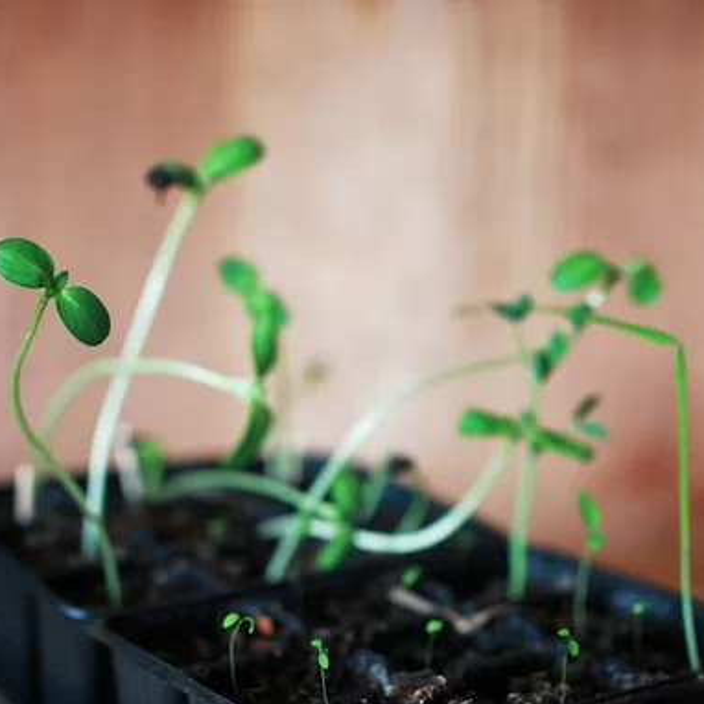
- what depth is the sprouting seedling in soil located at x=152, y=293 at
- 61.8 centimeters
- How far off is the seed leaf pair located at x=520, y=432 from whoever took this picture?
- 56.7 centimeters
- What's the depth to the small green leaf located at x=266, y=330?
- 52.9 centimeters
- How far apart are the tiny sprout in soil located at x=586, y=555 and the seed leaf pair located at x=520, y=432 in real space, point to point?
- 4.5 centimeters
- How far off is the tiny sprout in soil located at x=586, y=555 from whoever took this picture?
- 57.9 centimeters
